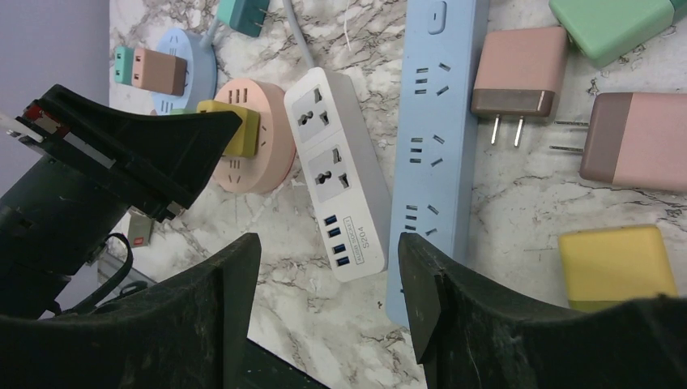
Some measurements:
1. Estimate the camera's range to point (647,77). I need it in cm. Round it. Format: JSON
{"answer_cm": 17}
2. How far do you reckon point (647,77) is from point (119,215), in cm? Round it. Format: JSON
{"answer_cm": 31}
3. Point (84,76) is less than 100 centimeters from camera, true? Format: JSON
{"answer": true}
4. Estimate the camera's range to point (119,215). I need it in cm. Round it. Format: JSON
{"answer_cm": 23}
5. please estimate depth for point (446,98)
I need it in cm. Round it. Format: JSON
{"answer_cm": 20}
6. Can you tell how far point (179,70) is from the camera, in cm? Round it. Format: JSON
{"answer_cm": 38}
